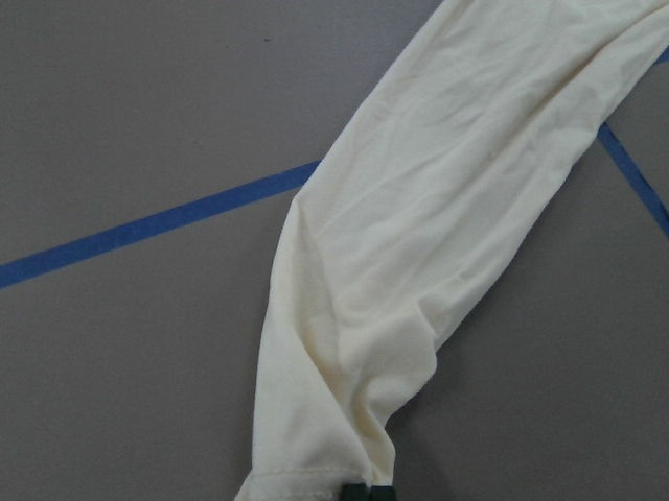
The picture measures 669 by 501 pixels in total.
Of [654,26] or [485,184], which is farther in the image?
[654,26]

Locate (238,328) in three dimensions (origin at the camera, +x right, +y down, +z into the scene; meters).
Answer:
(-0.040, 0.031, 0.200)

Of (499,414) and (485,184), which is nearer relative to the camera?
(499,414)

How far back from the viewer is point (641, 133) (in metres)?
0.25

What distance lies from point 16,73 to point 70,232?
9.0cm

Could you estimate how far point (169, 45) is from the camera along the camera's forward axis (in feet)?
0.80

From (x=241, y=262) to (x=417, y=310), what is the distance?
77mm

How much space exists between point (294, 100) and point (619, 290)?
0.18 m

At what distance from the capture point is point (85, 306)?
0.20 meters

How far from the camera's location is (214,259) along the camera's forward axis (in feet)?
0.69

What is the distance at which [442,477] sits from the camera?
0.617 ft

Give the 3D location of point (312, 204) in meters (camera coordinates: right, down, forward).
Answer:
(-0.010, -0.022, 0.217)

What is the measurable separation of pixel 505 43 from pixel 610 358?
0.559ft

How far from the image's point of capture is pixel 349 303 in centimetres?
20.2

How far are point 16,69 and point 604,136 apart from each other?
295 millimetres

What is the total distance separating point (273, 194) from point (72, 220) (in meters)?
0.09

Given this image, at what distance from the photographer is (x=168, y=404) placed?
0.19 m

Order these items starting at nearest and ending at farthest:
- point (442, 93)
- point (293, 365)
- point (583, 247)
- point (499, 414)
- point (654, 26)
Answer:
point (293, 365) → point (499, 414) → point (583, 247) → point (442, 93) → point (654, 26)

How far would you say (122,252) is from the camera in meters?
0.21

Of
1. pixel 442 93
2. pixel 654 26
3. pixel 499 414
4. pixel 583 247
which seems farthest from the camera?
pixel 654 26

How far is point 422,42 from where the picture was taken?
25.4 centimetres

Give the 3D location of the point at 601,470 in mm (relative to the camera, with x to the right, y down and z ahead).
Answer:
(107, 87, 195)

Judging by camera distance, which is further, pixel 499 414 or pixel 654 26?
pixel 654 26
